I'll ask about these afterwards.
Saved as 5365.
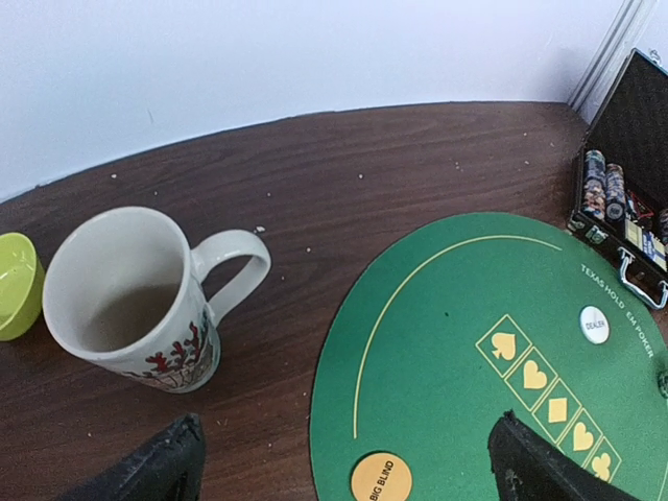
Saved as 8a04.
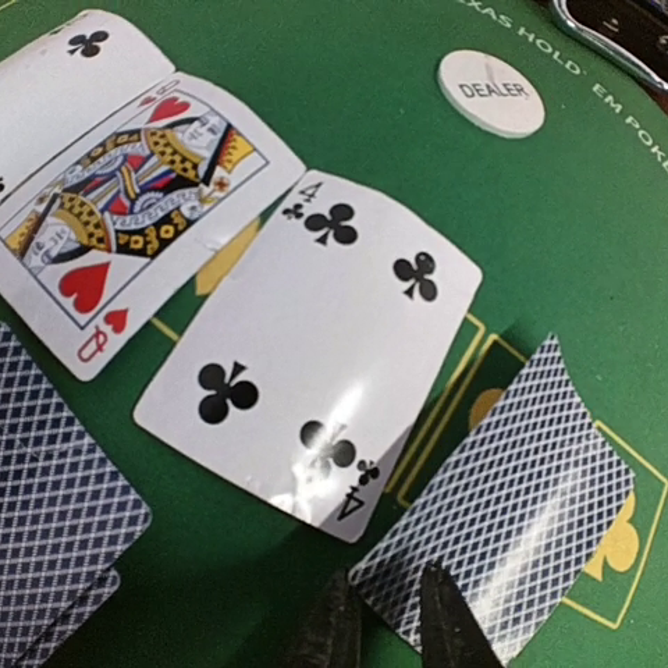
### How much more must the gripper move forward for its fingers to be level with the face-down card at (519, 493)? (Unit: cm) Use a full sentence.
In the pointing direction, the distance still to close between the jaws and the face-down card at (519, 493) is 2.7 centimetres.

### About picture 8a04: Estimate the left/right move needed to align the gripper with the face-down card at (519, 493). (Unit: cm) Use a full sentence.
The left/right gap between the gripper fingers and the face-down card at (519, 493) measures 3.4 centimetres right.

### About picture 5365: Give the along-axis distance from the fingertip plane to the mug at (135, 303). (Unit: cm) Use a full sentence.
Only counting the approach direction, the mug at (135, 303) is forward of the fingertip plane by 13.0 centimetres.

